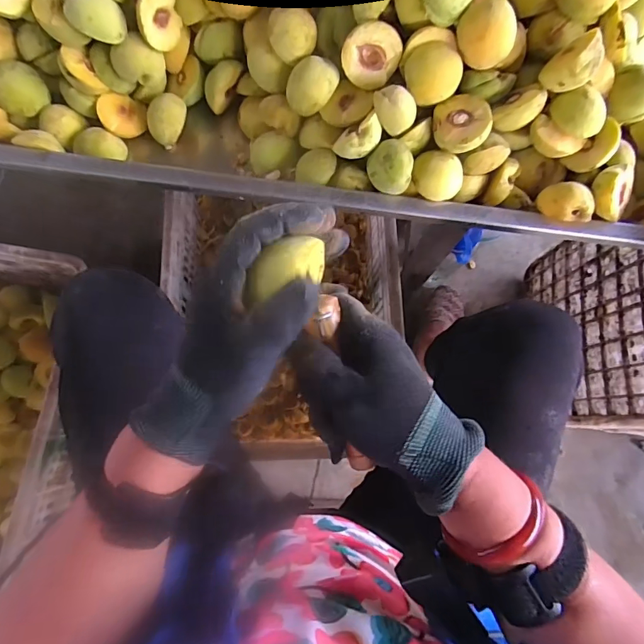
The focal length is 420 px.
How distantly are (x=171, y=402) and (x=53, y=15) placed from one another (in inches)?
18.41

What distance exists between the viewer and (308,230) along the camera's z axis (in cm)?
24.3

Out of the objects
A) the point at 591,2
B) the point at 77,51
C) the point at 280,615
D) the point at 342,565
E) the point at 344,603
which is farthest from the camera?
the point at 77,51

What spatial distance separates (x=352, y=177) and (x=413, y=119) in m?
0.086

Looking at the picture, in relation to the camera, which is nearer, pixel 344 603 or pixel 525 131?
pixel 344 603

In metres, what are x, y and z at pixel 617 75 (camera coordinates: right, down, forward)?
(0.323, -0.269, 0.469)

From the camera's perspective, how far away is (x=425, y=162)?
46.5 centimetres

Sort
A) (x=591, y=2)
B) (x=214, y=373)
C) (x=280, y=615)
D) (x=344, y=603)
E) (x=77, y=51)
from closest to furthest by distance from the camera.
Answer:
1. (x=214, y=373)
2. (x=280, y=615)
3. (x=344, y=603)
4. (x=591, y=2)
5. (x=77, y=51)

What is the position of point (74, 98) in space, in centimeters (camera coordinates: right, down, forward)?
(-29.7, -26.8, 50.4)

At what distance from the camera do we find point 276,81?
485 millimetres

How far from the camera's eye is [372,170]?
466mm

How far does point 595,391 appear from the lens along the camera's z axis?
649 millimetres

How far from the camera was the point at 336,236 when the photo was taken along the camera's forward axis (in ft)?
0.898

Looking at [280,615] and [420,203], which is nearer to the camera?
[280,615]

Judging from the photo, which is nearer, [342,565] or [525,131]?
[342,565]

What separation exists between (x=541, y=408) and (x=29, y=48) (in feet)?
2.268

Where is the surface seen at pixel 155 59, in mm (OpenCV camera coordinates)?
(-192, -302, 485)

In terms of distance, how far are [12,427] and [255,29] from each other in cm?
77.4

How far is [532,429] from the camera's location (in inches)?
16.27

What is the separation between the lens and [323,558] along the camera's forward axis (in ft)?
1.086

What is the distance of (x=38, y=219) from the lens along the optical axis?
876 millimetres

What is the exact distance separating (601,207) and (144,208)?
0.863 meters

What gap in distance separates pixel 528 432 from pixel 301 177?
364 mm
